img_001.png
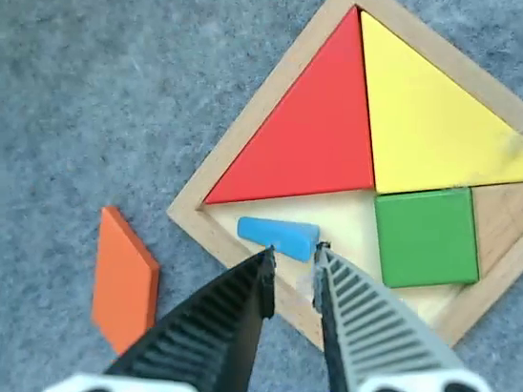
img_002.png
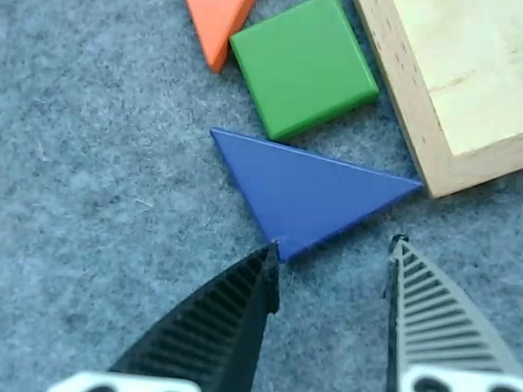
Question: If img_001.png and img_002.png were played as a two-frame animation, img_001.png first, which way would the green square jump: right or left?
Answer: left

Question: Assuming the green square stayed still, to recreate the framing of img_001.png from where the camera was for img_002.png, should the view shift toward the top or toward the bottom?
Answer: toward the top

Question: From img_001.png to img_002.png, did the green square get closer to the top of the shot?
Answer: yes

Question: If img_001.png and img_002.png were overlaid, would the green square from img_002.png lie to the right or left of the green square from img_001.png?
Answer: left

